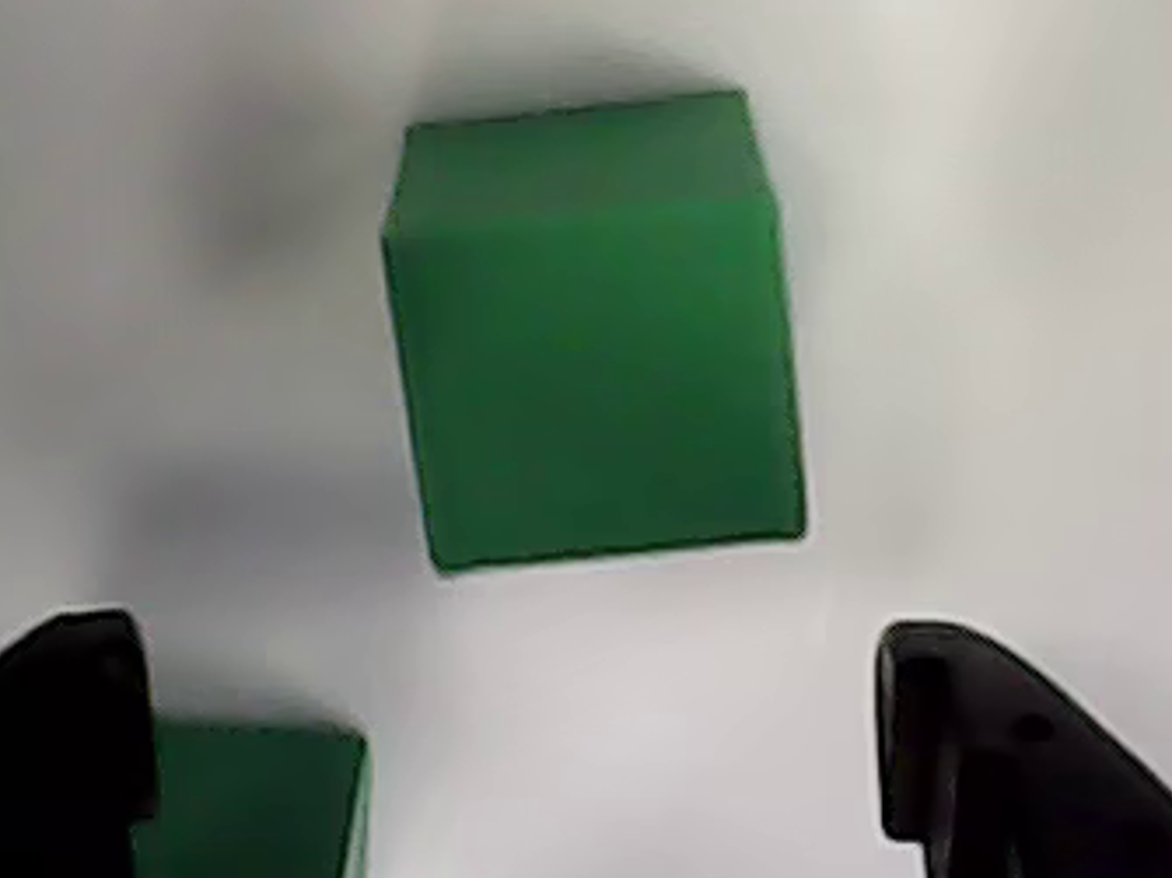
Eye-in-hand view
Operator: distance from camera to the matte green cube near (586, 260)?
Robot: 10.0 cm
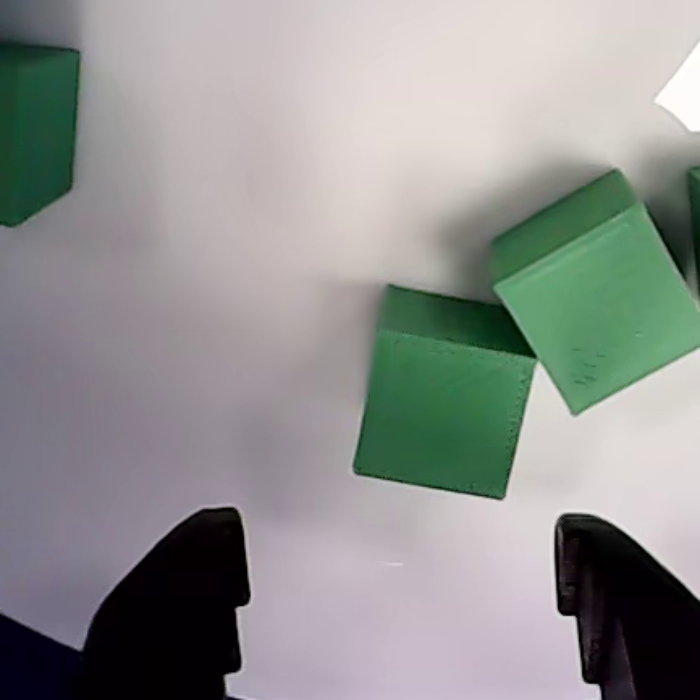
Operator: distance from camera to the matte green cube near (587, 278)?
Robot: 10.9 cm
